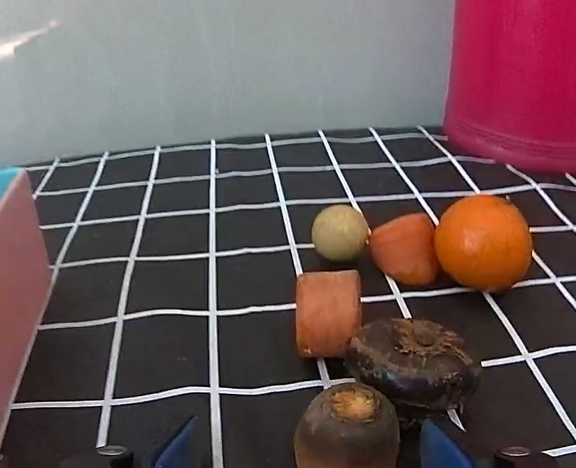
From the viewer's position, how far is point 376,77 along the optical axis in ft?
1.45

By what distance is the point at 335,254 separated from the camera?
0.827ft

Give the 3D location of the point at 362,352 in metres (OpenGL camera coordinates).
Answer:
(0.023, -0.036, -0.168)

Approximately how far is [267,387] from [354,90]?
314 mm

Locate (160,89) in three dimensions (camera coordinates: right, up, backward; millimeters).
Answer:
(-101, 116, -427)

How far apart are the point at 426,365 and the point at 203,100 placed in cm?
33.1

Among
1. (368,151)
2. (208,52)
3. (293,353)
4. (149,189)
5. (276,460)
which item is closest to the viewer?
(276,460)

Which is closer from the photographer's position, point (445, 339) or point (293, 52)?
point (445, 339)

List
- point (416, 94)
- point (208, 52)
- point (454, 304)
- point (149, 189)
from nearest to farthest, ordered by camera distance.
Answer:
point (454, 304)
point (149, 189)
point (208, 52)
point (416, 94)

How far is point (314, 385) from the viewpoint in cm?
19.1

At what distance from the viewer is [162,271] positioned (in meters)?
0.26

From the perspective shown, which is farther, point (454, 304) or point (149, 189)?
point (149, 189)

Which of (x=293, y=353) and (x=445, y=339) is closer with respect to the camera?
(x=445, y=339)

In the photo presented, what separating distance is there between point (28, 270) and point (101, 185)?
14.2 centimetres

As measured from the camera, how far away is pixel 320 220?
0.25m

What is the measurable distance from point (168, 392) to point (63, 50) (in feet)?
1.06

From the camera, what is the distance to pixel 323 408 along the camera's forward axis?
0.15 m

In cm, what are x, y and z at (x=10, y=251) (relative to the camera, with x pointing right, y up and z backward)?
(-10.8, -0.5, -19.9)

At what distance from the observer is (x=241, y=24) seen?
1.353ft

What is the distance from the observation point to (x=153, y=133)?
442 mm

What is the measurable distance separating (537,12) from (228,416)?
309 millimetres

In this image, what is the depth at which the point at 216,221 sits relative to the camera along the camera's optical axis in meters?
0.30

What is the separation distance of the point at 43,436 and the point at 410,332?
129 mm
